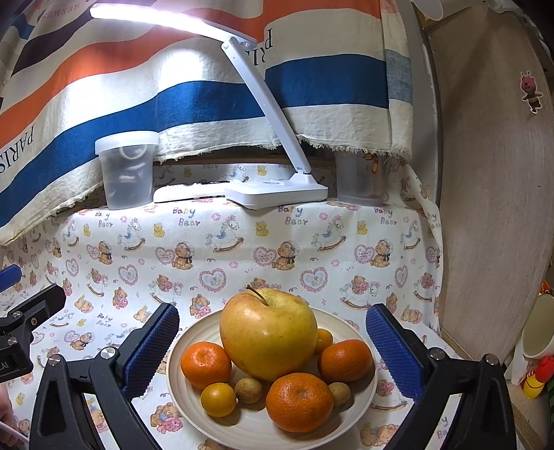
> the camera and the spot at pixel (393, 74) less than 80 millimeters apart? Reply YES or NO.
NO
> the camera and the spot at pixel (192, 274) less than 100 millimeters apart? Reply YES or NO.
NO
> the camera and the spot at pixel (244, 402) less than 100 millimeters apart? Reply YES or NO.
NO
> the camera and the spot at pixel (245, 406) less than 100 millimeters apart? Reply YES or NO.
NO
